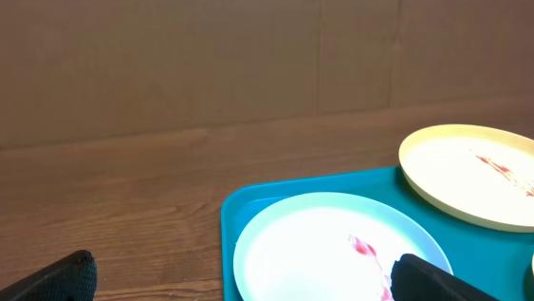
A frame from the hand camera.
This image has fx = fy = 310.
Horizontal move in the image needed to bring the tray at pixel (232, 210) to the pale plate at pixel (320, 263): right.
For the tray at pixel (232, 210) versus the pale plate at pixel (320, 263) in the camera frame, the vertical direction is up.
